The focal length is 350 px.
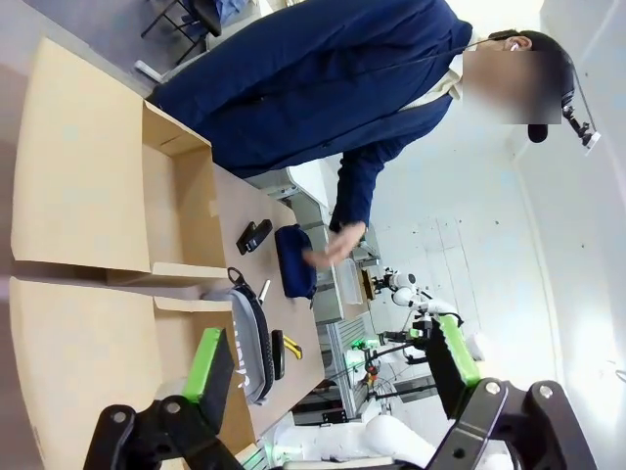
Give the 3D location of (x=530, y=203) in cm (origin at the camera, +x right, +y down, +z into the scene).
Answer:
(238.0, -40.5, 336.5)

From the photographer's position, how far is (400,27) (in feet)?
1.807

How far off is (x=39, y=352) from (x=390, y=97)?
2.263ft

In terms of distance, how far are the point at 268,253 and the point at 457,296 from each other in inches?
121.76

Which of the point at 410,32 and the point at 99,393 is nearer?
the point at 99,393

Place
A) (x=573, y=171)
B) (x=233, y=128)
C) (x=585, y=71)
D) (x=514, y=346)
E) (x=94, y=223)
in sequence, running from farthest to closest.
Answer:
(x=514, y=346), (x=573, y=171), (x=585, y=71), (x=233, y=128), (x=94, y=223)

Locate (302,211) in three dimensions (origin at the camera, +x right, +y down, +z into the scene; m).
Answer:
(-0.083, -0.228, 2.855)

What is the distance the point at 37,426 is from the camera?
0.558ft

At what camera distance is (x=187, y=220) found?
0.595 m

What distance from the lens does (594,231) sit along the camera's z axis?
2.188 metres

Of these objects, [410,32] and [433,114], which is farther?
[433,114]

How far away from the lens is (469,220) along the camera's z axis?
3657 mm

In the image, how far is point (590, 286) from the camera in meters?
2.295

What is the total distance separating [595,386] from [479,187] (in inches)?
97.13

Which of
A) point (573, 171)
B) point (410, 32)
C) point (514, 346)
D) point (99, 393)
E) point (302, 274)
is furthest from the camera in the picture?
point (514, 346)

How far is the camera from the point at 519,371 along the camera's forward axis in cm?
307.2

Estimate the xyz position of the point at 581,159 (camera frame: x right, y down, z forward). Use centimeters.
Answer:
(216.2, -65.2, 222.3)

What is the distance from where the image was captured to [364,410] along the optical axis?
2.077 m

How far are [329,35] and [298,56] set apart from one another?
2.65 inches

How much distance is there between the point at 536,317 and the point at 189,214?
3.711 metres

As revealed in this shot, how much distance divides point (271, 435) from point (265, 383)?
1.484ft

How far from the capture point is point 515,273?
10.971 feet

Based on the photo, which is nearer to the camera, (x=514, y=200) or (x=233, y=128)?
(x=233, y=128)
